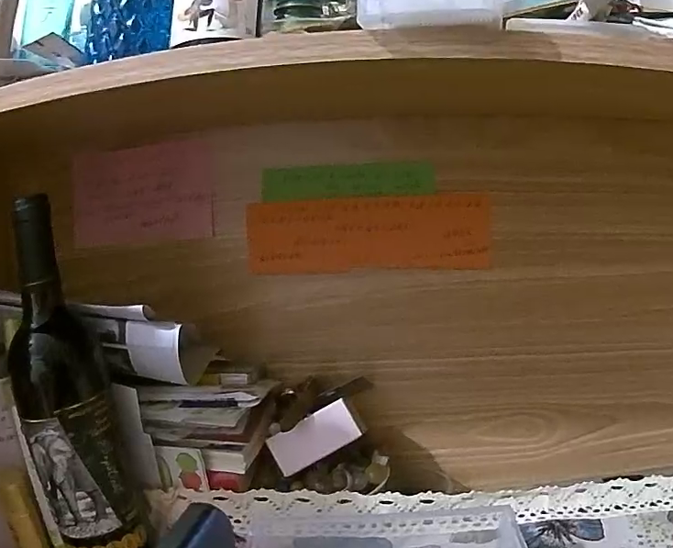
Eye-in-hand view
the cluttered shelf at (413, 67) depth from viewpoint - 27 centimeters
point (350, 112) depth (from camera) - 42 centimeters
Distance (the dark wine bottle at (66, 397), the cluttered shelf at (413, 67)) - 28 centimeters
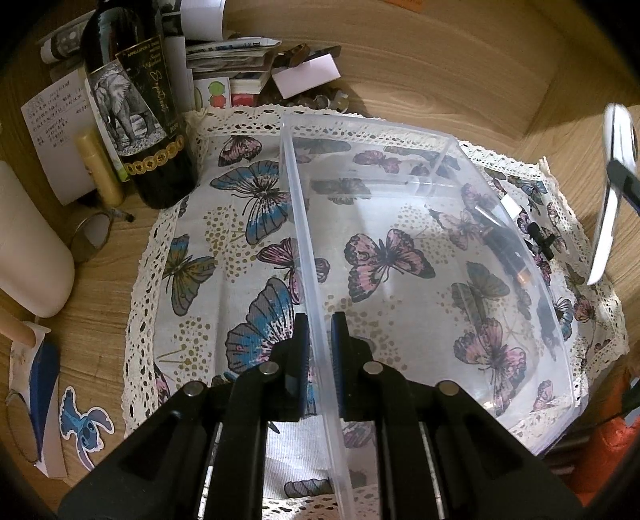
point (309, 194) depth from viewpoint - 22 centimeters
the butterfly-print cloth at (224, 256) depth (from camera) - 18 centimeters
Distance (the butterfly-print cloth at (224, 256), the dark bottle at (140, 116)) - 14 centimeters
